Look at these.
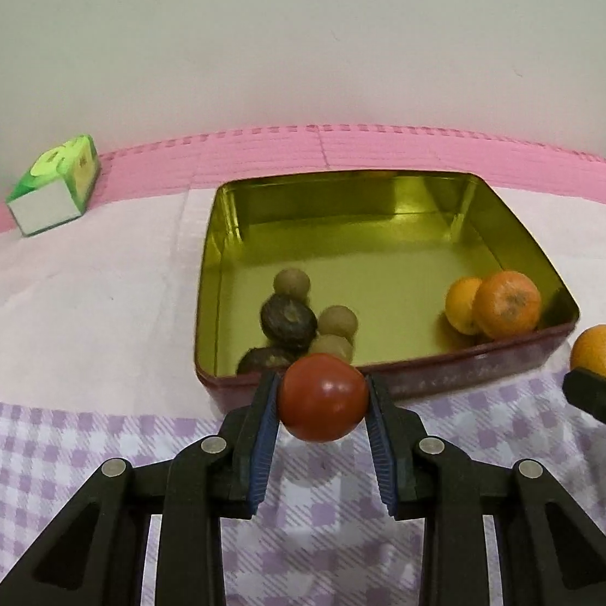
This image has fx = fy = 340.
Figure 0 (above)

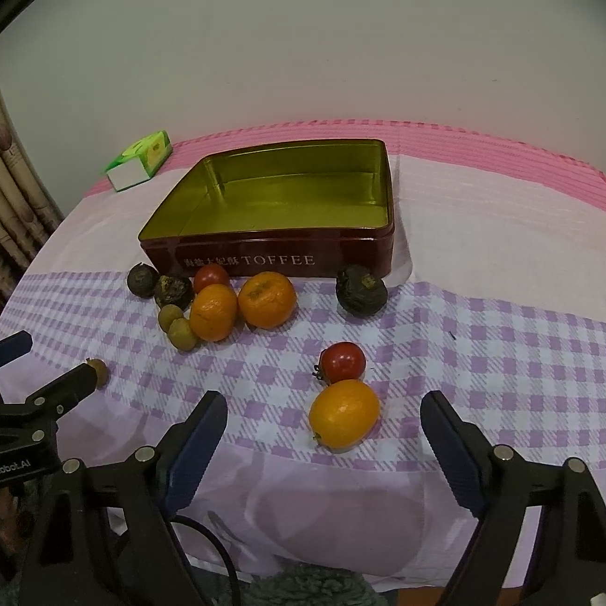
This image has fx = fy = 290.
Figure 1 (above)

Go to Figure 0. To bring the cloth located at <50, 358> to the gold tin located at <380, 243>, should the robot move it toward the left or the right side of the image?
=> right
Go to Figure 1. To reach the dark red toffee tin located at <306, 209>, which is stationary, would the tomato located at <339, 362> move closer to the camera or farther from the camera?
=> farther
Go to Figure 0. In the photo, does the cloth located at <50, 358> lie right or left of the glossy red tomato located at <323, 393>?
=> left
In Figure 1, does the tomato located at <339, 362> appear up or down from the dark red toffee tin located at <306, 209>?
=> down
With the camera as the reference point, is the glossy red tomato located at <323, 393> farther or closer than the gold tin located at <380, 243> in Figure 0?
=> closer
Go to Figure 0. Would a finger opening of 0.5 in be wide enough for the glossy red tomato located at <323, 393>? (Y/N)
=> N
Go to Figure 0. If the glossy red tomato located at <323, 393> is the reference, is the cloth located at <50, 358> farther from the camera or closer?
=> farther
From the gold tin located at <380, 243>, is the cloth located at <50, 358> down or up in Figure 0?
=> down
